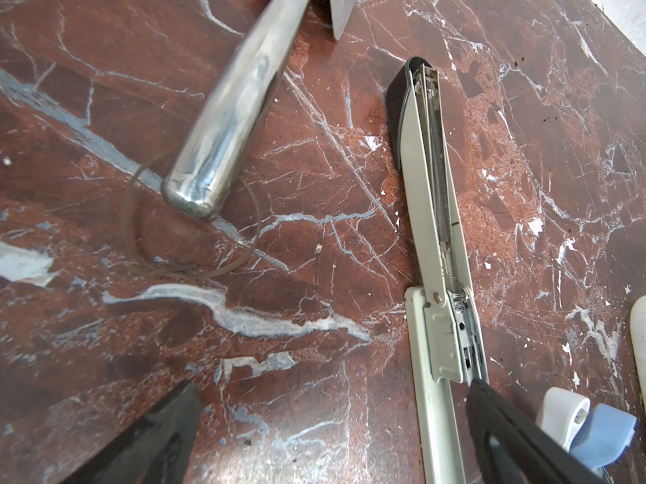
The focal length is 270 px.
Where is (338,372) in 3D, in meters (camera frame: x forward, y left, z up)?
(0.145, -0.008, -0.065)

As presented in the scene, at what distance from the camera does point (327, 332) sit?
0.15 m

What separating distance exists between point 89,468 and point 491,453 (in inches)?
4.09

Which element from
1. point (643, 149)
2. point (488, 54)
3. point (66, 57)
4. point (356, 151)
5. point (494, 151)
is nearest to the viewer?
point (66, 57)

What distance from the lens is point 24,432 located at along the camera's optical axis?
0.10 meters

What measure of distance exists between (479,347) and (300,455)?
0.11m

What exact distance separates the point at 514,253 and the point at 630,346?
0.594ft

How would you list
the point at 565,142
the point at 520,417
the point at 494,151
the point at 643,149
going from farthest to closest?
1. the point at 643,149
2. the point at 565,142
3. the point at 494,151
4. the point at 520,417

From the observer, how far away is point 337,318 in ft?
0.49

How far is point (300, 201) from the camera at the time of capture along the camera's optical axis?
6.04 inches

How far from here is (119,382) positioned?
0.11m

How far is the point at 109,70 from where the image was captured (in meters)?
0.13

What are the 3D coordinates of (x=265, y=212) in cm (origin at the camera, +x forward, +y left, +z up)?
(14.5, 3.0, 1.4)

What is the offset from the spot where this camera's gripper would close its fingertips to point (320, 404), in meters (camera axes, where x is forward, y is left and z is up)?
(0.045, 0.003, -0.027)

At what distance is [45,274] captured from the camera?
0.11 meters

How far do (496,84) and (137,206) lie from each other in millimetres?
303

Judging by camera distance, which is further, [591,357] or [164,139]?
[591,357]

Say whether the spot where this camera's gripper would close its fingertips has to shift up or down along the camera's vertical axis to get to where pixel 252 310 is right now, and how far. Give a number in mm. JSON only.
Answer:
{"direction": "up", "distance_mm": 19}

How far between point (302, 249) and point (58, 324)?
10.2cm

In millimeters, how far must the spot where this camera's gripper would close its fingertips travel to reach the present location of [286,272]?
65

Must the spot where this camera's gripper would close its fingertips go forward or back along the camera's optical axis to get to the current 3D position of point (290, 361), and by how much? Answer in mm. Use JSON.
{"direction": "forward", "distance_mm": 43}

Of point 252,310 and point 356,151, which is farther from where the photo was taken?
point 356,151

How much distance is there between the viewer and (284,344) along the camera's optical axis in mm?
137

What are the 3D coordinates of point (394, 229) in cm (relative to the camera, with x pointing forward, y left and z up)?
(17.5, -4.7, 0.8)

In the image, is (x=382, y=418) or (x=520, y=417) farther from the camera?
(x=382, y=418)

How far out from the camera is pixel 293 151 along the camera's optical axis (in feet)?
0.52

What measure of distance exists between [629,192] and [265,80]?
0.45 m
